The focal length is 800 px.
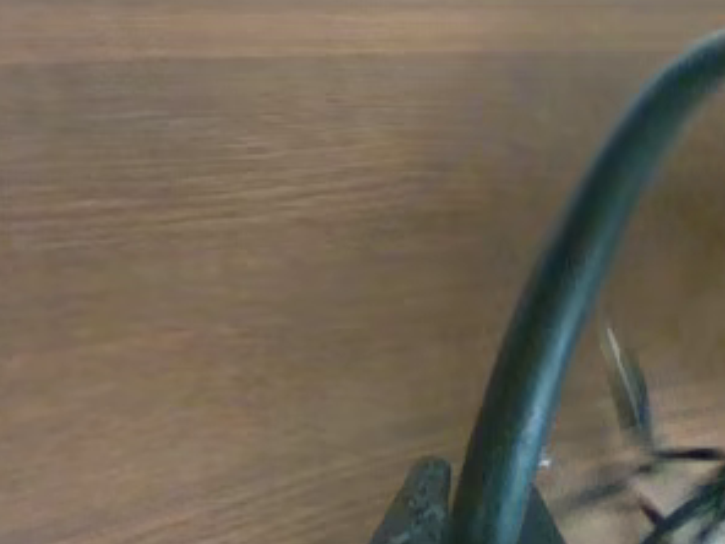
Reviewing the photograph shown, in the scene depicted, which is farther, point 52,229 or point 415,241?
point 415,241

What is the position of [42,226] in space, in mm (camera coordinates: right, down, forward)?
(-155, -23, 418)

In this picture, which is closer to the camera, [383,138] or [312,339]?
[312,339]

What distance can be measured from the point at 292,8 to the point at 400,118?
9.7 cm

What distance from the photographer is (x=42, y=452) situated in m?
0.38

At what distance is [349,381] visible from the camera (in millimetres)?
423

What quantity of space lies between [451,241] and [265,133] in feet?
0.40

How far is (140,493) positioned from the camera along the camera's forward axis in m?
0.39

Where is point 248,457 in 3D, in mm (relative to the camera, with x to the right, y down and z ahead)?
(-52, 88, 400)

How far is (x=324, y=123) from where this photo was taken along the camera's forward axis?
0.47 m

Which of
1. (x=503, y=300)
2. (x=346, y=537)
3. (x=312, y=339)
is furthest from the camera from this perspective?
(x=503, y=300)

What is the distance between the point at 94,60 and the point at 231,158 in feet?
0.30

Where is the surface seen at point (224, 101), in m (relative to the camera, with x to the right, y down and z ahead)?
(-0.077, -0.097, 0.463)

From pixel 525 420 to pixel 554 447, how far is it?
374 mm

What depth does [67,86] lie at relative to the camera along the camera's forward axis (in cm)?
44.6

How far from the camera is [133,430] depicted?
39.4 cm

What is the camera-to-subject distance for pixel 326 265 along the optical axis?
0.44 m

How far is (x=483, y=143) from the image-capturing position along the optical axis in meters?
0.49

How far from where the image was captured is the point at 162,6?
1.561ft

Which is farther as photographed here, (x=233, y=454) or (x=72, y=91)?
(x=72, y=91)

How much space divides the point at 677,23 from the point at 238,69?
13.11 inches

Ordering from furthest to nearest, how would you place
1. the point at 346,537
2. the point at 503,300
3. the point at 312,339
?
1. the point at 503,300
2. the point at 312,339
3. the point at 346,537

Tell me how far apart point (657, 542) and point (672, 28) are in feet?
1.21
